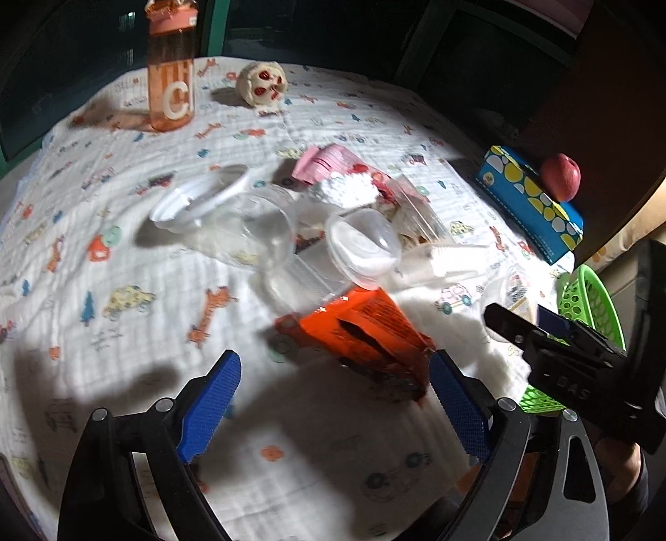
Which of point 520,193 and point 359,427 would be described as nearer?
point 359,427

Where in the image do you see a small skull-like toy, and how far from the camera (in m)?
(262,83), 0.302 m

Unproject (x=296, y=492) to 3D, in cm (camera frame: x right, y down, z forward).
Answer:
(-2.3, 13.2, 12.0)

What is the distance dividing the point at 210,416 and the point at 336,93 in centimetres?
61.8

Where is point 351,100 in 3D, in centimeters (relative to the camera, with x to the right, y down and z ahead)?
(4.2, -39.7, 45.5)

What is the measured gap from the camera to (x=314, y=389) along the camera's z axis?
161 mm

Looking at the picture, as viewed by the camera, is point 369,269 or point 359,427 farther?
point 369,269

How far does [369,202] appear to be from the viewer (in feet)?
0.640

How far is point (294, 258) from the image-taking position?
0.205 metres

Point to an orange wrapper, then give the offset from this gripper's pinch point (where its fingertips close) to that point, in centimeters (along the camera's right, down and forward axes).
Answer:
(362, 329), offset (1.9, -0.6, 2.9)

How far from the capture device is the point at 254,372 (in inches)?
6.19

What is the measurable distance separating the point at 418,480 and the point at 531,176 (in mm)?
459

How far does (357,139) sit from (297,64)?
381 mm

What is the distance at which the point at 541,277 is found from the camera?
0.974 ft

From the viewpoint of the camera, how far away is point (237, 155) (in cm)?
26.7

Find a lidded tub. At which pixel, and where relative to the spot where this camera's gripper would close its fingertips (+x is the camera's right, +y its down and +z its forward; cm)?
(362, 246), offset (2.4, -6.3, 6.4)

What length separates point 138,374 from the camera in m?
0.131

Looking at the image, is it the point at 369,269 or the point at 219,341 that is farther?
the point at 369,269

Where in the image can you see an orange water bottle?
(171, 71)

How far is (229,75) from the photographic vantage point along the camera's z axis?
15.18 inches

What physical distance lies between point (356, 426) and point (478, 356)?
131 millimetres
